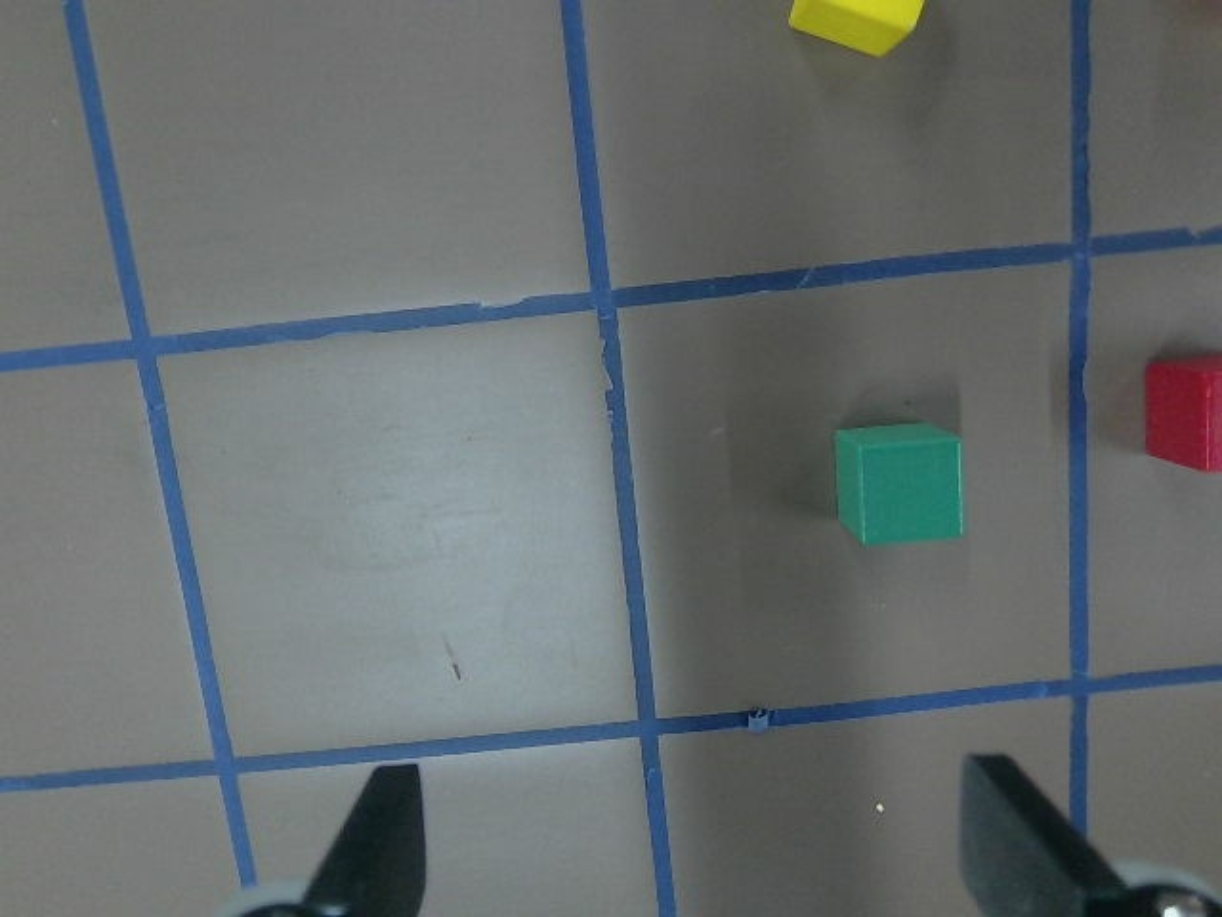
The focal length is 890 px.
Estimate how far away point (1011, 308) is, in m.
0.45
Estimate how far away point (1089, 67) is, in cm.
43.0
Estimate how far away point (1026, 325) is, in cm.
45.4
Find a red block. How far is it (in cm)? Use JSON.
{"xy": [1180, 386], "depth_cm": 43.3}
